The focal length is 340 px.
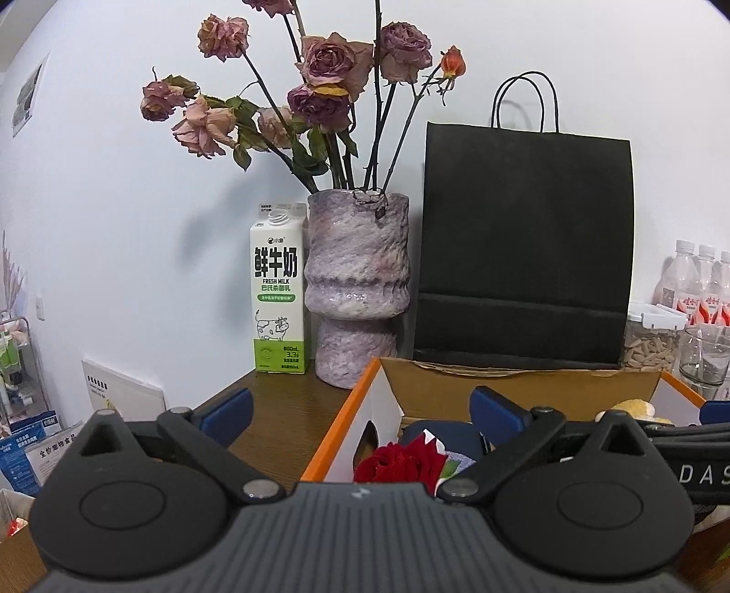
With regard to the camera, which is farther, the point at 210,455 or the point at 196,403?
the point at 196,403

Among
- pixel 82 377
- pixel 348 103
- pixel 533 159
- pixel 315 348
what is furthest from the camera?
pixel 82 377

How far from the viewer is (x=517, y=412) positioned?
102 mm

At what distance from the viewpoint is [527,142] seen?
1.042ft

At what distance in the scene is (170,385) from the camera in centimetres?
67.5

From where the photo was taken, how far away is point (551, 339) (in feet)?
1.118

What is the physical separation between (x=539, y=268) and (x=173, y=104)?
49.7cm

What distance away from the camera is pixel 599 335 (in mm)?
319

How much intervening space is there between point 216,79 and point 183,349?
0.553 meters

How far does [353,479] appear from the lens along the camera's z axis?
0.622 feet

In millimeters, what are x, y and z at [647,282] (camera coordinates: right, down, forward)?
(434, -36, 383)

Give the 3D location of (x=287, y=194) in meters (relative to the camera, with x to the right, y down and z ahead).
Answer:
(-0.120, -0.177, 0.516)

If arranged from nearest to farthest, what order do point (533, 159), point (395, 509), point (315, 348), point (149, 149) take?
point (395, 509) < point (533, 159) < point (315, 348) < point (149, 149)

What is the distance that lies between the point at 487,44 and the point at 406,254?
36.2cm

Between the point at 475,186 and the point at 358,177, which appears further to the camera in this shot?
the point at 358,177

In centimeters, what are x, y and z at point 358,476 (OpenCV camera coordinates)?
(-0.2, 9.4, 17.1)

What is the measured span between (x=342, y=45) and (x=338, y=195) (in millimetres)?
163

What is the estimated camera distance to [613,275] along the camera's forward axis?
301 mm

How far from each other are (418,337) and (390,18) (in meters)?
0.502

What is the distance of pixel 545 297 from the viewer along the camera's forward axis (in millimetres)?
337

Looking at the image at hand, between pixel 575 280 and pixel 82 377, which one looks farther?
pixel 82 377

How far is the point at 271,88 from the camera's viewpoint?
481 millimetres

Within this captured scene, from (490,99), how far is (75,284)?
1116mm
